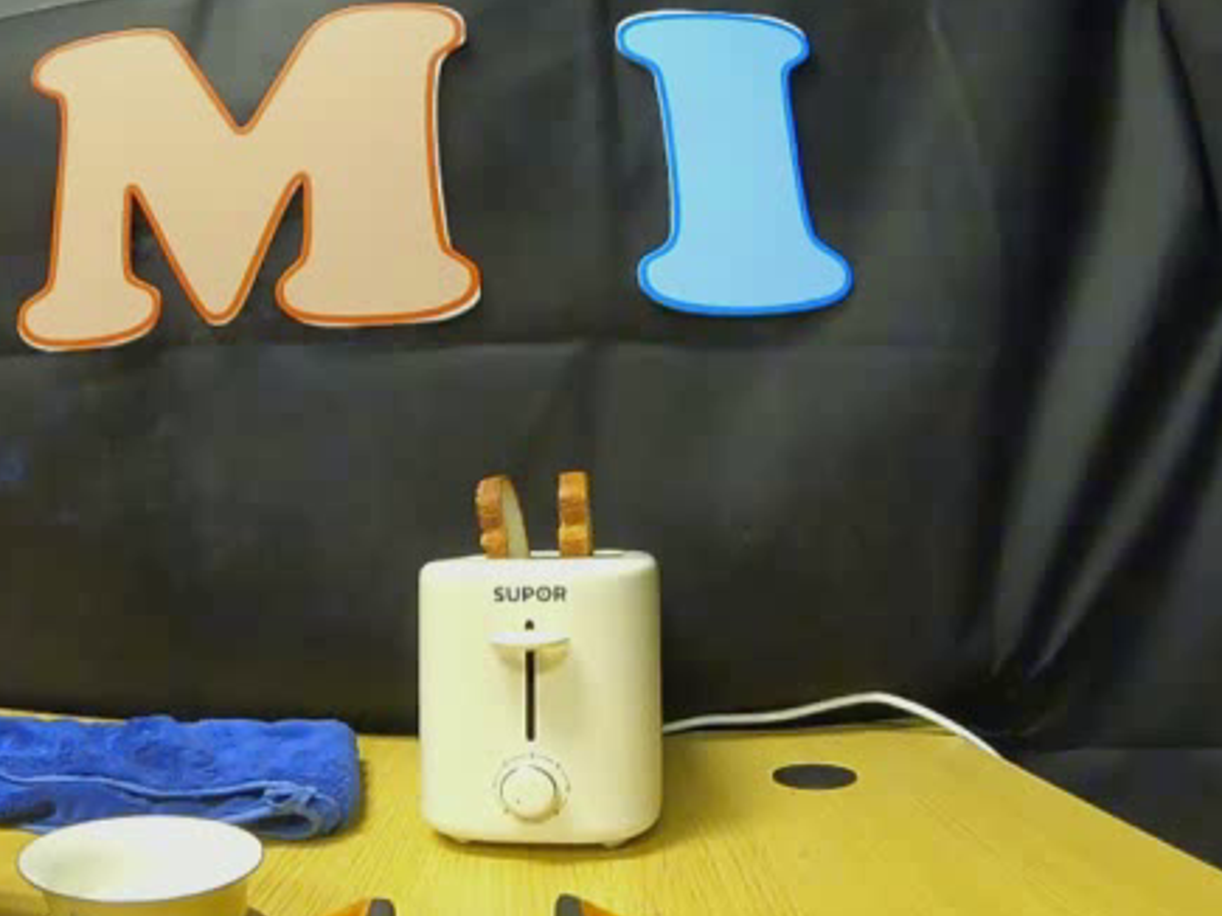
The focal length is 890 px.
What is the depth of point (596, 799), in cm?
43.4
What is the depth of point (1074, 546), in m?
0.597
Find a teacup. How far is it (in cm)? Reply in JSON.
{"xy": [153, 900], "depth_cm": 25.3}
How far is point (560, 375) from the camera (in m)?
0.660
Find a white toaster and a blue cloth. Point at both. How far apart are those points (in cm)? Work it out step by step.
White toaster: pixel (540, 625), depth ≈ 43.7 cm
Blue cloth: pixel (15, 774), depth ≈ 48.5 cm
Gap in the image plane ≈ 34.2 cm
Depth gap = 48.5 - 43.7 = 4.8 cm
Distance = sqrt(gap in the image plane^2 + depth gap^2) = sqrt(34.2^2 + 4.8^2) = 34.5 cm
